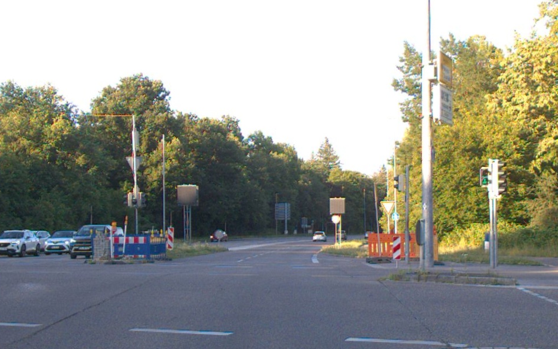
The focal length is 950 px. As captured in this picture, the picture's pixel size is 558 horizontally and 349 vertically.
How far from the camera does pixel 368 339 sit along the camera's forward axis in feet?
38.4

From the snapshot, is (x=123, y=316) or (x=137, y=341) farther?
(x=123, y=316)

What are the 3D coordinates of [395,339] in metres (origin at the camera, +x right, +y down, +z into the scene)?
(1.44, 1.95, 11.66)

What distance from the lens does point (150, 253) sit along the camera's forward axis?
38.3 meters

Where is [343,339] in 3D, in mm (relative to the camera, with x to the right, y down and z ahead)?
(803, 1953, 11731)

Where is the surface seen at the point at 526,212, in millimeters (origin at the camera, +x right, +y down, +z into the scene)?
(16138, 2358, 61794)

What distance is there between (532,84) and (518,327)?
54.5 meters

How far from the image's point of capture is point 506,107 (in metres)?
64.1

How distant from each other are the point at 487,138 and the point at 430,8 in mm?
27901

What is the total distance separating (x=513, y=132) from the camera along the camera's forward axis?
60.7 meters

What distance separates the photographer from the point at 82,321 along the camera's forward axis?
45.9 feet

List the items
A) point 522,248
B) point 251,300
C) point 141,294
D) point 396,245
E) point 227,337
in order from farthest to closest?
point 522,248
point 396,245
point 141,294
point 251,300
point 227,337

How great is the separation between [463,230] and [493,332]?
4743 cm

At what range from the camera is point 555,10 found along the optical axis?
66668mm

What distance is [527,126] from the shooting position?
62.0 m

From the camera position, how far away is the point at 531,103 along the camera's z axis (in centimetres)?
6287

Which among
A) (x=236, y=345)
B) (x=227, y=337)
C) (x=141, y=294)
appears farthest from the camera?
(x=141, y=294)

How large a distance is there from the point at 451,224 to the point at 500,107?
36.5 ft

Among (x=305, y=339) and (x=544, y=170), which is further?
(x=544, y=170)

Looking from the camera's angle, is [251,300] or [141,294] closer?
[251,300]

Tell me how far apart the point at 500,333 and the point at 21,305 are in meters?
8.54

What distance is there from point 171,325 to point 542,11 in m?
60.2

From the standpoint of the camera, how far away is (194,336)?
12.1 m
